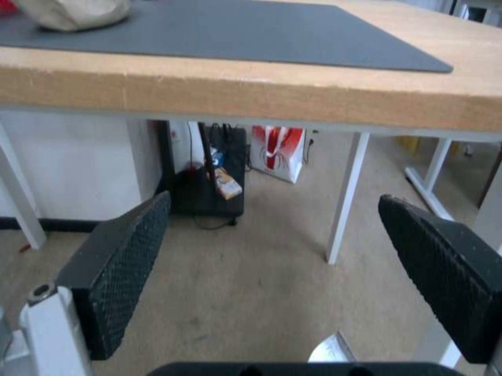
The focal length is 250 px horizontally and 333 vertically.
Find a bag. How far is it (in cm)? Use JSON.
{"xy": [276, 154], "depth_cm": 138.9}
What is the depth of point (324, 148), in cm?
174.8
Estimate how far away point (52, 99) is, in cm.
17.5
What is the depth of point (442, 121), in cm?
17.3
